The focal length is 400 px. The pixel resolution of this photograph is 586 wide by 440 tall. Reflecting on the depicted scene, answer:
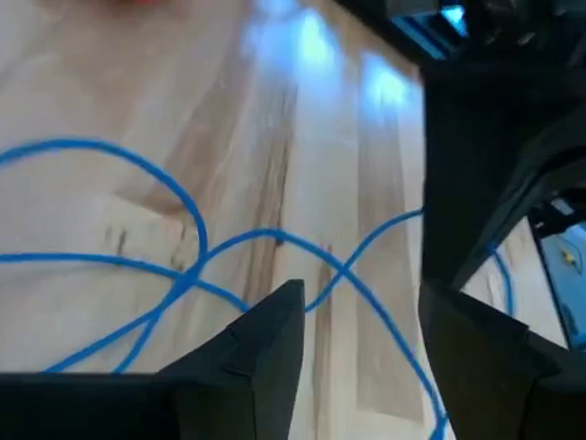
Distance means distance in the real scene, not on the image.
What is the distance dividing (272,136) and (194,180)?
6.3cm

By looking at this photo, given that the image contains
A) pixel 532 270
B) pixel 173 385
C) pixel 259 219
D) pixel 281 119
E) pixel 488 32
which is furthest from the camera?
pixel 532 270

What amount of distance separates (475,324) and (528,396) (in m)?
0.018

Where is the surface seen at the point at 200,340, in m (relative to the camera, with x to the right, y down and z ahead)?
(-0.035, 0.045, 0.151)

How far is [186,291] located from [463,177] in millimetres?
113

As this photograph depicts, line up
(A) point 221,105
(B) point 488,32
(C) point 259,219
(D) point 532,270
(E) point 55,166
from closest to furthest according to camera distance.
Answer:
(B) point 488,32, (E) point 55,166, (C) point 259,219, (A) point 221,105, (D) point 532,270

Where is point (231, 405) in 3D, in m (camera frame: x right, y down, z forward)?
(-0.007, 0.021, 0.045)

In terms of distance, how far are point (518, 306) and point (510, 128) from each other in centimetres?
21.9

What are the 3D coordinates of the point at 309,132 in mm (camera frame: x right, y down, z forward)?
(11, -55, 249)

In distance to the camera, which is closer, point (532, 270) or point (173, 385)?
point (173, 385)

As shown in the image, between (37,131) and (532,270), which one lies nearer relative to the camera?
(37,131)

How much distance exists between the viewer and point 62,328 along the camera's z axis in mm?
129

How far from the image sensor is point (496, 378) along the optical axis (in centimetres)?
5.9

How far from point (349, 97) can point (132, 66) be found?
161mm

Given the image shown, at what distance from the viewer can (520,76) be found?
12.1 centimetres

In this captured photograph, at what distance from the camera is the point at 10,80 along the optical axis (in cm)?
15.8

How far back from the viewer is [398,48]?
39.9cm

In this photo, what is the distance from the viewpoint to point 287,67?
0.270m

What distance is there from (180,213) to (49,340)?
0.219 ft

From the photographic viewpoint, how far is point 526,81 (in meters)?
0.121

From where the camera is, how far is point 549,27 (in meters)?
0.117

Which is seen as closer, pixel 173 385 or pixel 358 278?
pixel 173 385

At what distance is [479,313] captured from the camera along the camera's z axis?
0.073 meters
